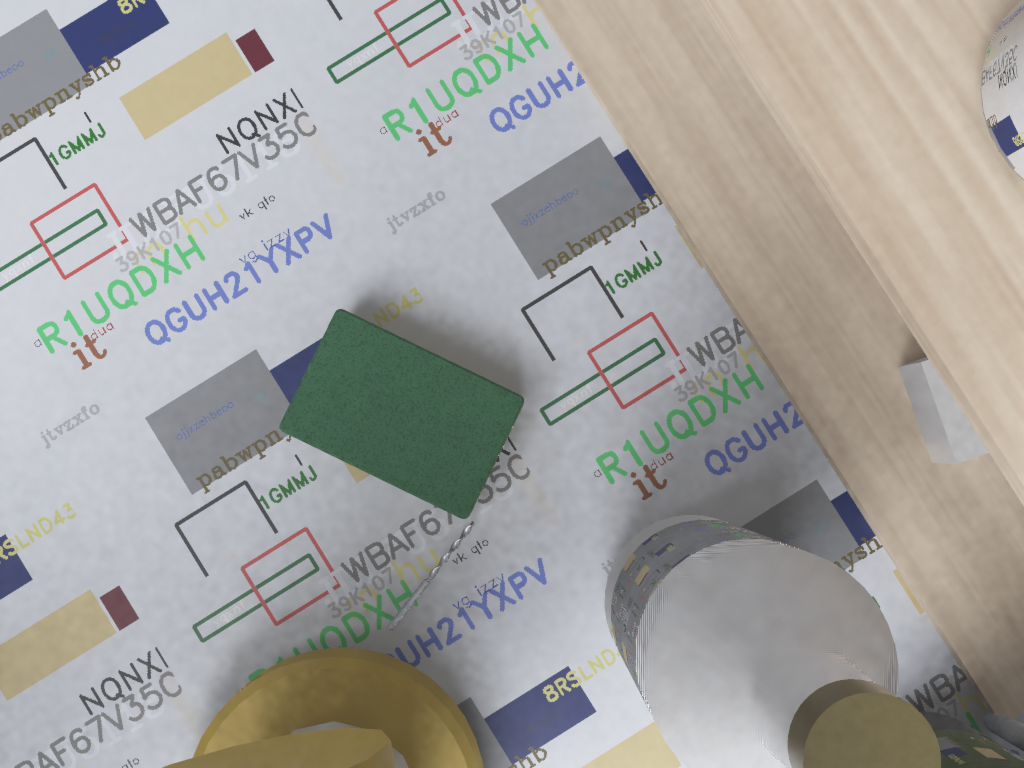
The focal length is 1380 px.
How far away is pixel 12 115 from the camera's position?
1.999 ft

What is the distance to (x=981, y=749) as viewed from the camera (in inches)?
20.56

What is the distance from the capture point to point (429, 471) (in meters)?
0.57

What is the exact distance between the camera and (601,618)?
600mm

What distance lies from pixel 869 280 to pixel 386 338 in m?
0.21

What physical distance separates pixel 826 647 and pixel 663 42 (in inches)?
12.67

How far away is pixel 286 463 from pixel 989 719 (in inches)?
12.70

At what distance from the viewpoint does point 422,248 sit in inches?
23.89

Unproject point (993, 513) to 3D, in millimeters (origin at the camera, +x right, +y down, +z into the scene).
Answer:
(206, 55, 591)

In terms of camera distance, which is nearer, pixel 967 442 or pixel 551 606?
pixel 967 442

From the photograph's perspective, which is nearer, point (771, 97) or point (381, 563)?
point (771, 97)

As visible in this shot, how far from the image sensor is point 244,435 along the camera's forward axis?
1.979 ft

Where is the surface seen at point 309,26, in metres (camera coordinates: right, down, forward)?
(-0.090, -0.158, 0.611)

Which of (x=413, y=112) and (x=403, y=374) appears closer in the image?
(x=403, y=374)

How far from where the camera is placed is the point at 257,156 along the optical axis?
1.997ft

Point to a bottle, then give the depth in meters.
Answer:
[759, 653], 0.368 meters

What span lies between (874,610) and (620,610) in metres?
0.13

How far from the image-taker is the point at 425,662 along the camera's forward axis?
0.60m
